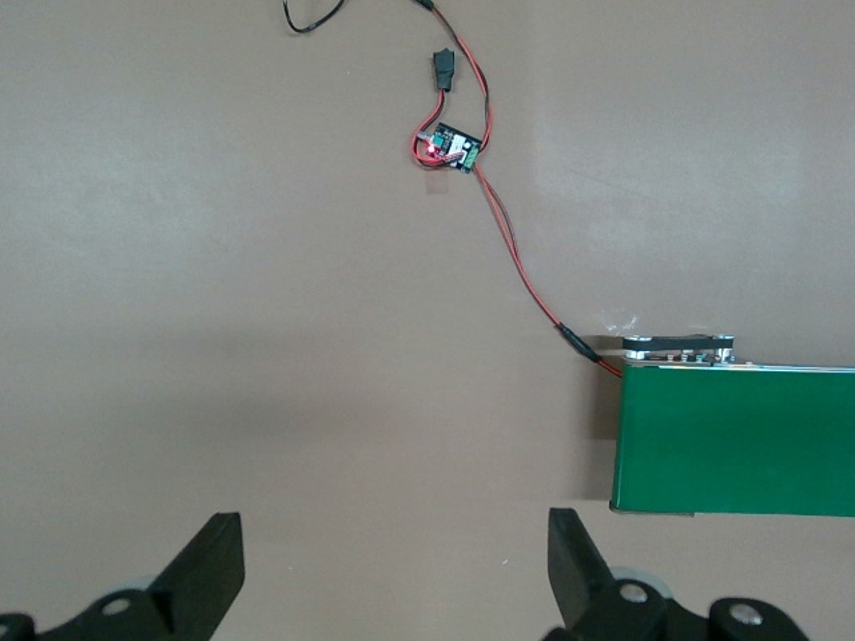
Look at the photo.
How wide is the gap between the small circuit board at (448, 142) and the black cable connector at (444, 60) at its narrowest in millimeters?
~33mm.
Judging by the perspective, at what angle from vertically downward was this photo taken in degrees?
~7°.
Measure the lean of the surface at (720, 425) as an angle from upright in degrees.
~89°.
